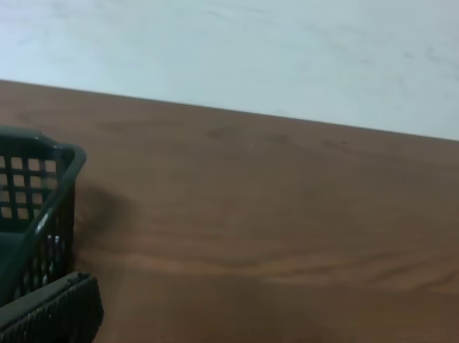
Should the hand be moved left or right to match up with the black basket located at <8, 193>?
left
In the direction the gripper is pointing, how far off is the black basket located at <8, 193>, in cm?
19.9
